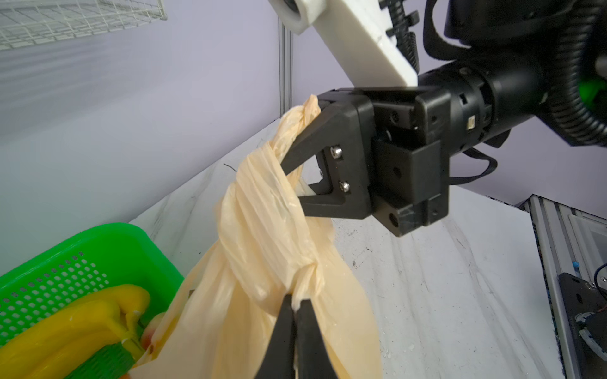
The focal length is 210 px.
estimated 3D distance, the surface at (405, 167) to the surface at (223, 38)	0.53 metres
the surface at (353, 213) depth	0.13 metres
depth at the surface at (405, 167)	0.10 metres
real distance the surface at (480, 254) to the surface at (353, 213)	0.43 metres
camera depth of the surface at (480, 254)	0.41 metres
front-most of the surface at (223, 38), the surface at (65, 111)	The surface at (65, 111)
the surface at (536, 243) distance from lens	0.44 metres
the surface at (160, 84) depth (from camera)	0.40 metres
